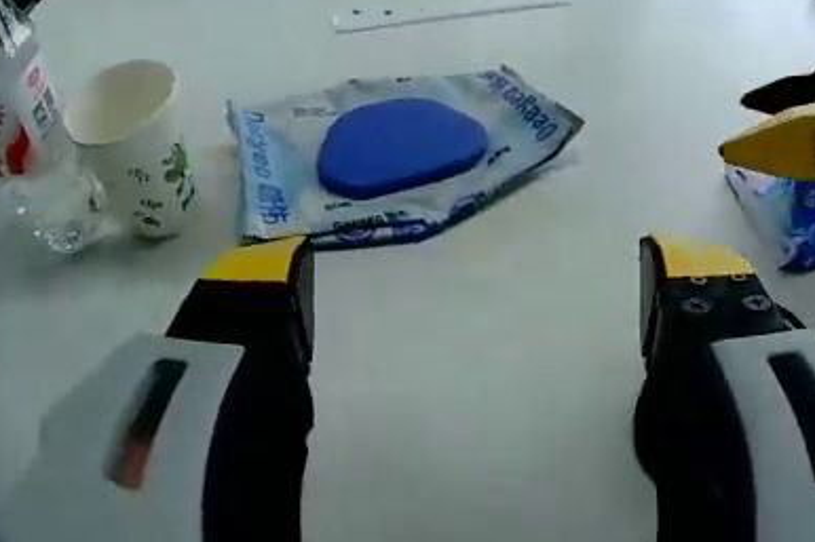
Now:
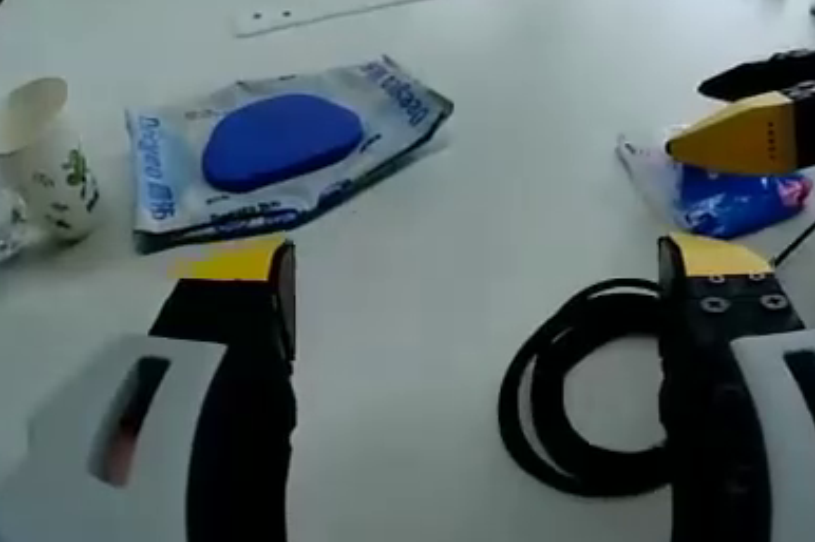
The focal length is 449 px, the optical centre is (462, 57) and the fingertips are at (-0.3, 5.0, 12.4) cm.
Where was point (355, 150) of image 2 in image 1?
[482, 162]
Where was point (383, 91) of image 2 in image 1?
[506, 102]
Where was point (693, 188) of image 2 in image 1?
[797, 216]
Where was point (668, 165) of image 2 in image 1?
[776, 193]
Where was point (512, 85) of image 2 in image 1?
[625, 104]
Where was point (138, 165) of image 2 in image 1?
[245, 163]
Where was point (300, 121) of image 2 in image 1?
[423, 126]
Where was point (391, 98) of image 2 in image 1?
[515, 110]
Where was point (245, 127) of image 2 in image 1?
[364, 129]
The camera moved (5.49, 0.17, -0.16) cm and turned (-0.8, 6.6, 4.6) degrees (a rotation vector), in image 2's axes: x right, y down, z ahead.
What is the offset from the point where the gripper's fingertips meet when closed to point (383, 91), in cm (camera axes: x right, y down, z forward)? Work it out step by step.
Match in image 1: (506, 102)
Lens distortion: small
Without the rotation = (506, 102) rotated by (0.8, -6.6, -4.6) degrees = (457, 94)
Parallax in x = 457 - 383 = 74 px
Pixels from centre = 457 - 462 = -5 px
Depth = (focal length · move right - pixels from centre · move ahead) / parallax = (449 · 5.49 - (-5) · (-0.16)) / 74 = (2465.01 - 0.8) / 74 = 2464.21 / 74 = 33.3 cm
Right of the camera = (x - centre x) · depth / focal length = (383 - 462) · 33.3 / 449 = -5.9 cm
Down from the camera = (y - centre y) · depth / focal length = (91 - 57) · 33.3 / 449 = 2.5 cm
From the fingertips = (right, down, depth) - fingertips = (-5.9, 2.5, 33.3) - (-0.3, 5.0, 12.4) = (-5.6, -2.5, 20.9) cm
Is that point where the fingertips would close? no
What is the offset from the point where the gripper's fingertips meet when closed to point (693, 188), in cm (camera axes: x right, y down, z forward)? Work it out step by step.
Match in image 1: (797, 216)
Lens distortion: too large to triangulate
Estimated depth ≈ 25.2 cm
Right of the camera ≈ 14.9 cm
Down from the camera ≈ 8.5 cm
From the fingertips = (right, down, depth) - fingertips = (14.9, 8.5, 25.2) - (-0.3, 5.0, 12.4) = (15.2, 3.5, 12.8) cm
Is that point where the fingertips would close? no
